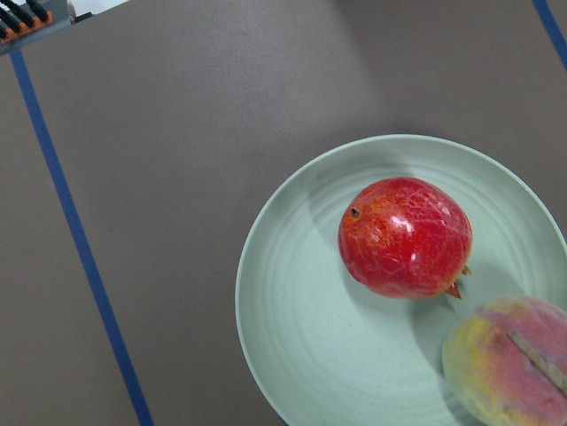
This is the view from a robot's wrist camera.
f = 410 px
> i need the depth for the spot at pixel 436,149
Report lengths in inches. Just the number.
11.2
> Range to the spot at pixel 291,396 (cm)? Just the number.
27.9
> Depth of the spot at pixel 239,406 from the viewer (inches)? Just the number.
11.8
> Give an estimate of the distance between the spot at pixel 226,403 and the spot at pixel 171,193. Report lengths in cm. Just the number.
16.2
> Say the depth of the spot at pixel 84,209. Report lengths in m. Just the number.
0.317
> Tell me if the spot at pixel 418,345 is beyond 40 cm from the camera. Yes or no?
no
